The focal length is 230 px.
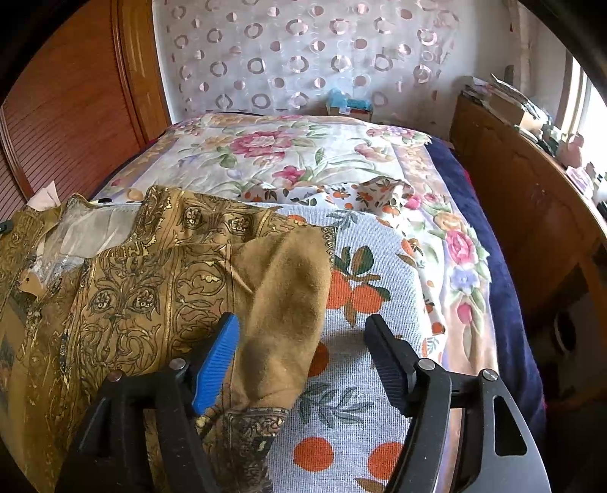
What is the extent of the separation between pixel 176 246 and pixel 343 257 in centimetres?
10.8

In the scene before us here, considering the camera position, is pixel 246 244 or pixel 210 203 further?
pixel 210 203

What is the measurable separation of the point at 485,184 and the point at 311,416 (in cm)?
158.2

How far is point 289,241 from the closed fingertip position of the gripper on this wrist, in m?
0.047

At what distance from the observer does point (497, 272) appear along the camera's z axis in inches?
17.34

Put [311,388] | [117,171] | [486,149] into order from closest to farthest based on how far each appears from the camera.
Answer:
1. [311,388]
2. [117,171]
3. [486,149]

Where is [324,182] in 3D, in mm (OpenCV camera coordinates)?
(59, -218, 650)

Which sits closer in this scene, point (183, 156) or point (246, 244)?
point (246, 244)

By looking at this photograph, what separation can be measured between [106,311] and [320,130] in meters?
1.030

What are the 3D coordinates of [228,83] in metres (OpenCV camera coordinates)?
(-0.614, -1.413, 1.453)

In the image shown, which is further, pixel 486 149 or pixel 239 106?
pixel 239 106

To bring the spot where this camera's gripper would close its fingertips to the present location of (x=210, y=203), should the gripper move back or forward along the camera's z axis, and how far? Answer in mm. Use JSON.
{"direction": "forward", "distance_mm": 33}

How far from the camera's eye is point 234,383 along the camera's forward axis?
93 mm

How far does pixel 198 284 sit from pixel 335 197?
48.5 cm

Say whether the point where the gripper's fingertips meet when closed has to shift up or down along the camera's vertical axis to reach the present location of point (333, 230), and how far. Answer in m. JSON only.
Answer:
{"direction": "up", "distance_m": 0.054}

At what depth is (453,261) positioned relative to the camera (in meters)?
0.458

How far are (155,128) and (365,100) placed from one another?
5.851 ft

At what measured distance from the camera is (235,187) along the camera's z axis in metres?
0.637

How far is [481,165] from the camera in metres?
1.102

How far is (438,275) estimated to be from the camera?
43.1 cm

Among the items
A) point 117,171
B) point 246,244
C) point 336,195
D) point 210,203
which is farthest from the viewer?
point 117,171

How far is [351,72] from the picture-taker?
131.9 cm

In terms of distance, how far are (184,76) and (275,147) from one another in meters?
1.567

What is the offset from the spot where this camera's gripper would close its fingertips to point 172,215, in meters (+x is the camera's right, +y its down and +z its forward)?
(-0.100, -0.069, 0.028)

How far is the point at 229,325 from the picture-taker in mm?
95

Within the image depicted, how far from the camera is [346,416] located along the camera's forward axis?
87 millimetres

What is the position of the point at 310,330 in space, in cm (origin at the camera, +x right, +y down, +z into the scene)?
(0.3, 3.3, 10.6)
